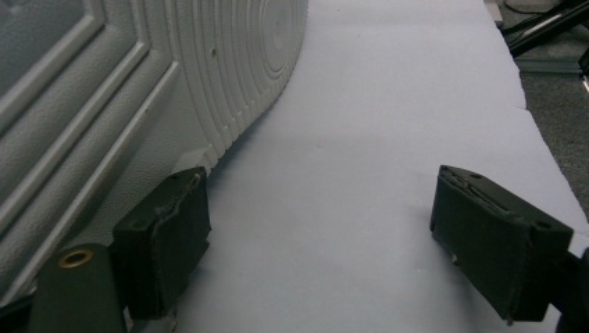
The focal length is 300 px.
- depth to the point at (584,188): 0.780 m
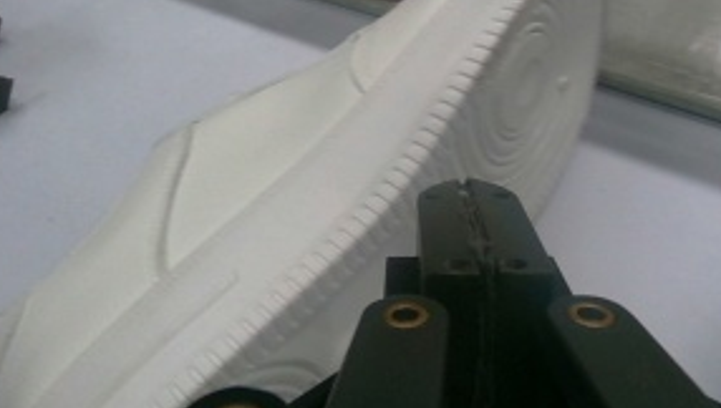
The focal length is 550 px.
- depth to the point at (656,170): 0.247 m
